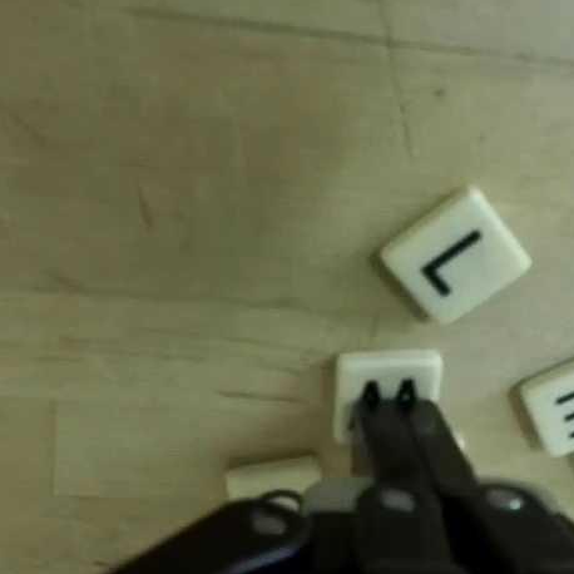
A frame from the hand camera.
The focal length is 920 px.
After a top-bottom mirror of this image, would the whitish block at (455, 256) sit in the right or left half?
right

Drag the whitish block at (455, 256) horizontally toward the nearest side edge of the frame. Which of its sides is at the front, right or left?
right

